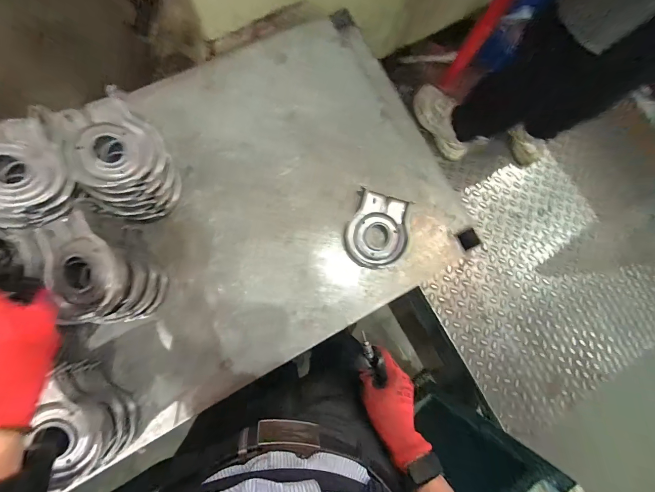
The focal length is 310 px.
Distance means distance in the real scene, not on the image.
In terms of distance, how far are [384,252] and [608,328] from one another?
982 millimetres

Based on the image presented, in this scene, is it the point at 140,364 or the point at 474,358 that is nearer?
the point at 140,364

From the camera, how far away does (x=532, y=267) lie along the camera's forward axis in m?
1.021

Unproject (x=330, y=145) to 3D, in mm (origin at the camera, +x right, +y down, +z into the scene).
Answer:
(5, -175, 538)

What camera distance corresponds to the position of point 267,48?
54.1cm

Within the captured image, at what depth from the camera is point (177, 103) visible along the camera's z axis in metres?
0.511

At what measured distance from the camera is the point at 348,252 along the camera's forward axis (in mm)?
512

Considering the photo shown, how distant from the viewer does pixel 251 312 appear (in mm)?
495

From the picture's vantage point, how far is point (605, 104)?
78.4 cm

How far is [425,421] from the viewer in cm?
100.7

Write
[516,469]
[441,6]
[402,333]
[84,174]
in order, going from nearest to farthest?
[84,174] < [516,469] < [441,6] < [402,333]

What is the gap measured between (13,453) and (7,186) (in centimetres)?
29.3

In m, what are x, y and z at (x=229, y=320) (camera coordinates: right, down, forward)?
(-0.155, 0.116, 0.487)

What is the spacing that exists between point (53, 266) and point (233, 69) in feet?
1.314

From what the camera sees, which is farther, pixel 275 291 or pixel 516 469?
pixel 516 469

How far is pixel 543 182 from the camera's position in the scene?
41.65 inches

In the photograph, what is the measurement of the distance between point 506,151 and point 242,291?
968 millimetres

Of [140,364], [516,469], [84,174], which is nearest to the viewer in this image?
[84,174]

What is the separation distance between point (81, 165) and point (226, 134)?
0.692 ft

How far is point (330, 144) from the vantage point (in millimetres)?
538

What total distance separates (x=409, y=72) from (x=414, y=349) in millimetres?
1057

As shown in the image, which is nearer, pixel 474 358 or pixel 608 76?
pixel 608 76

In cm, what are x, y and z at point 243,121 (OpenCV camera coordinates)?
(-14.2, -21.1, 52.8)
